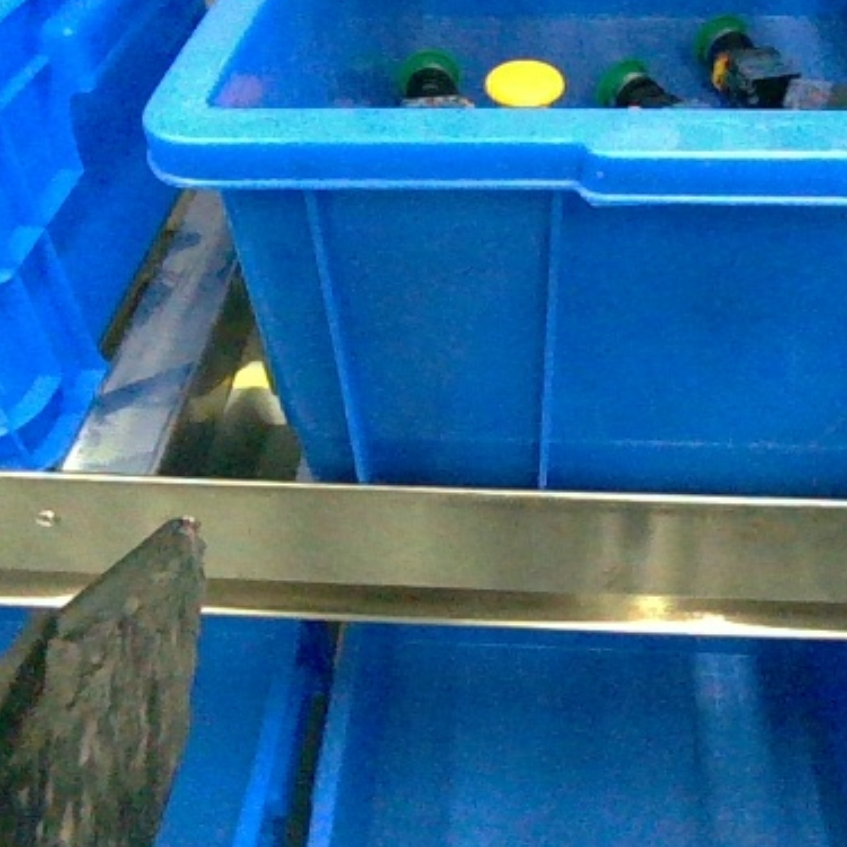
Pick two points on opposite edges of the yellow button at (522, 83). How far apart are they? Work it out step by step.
True size ≈ 4.4 cm
Opposite edges: (486, 83), (563, 83)
Size in pixels = 563 - 486 = 77 px
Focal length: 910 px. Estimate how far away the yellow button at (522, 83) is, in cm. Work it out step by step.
Distance = focal length * true size / size in pixels = 910 * 4.4 / 77 = 52.0 cm
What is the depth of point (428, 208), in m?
0.24
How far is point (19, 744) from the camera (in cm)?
6.9
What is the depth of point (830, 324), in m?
0.26
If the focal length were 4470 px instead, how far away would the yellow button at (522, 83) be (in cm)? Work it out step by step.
Distance = focal length * true size / size in pixels = 4470 * 4.4 / 77 = 255.4 cm
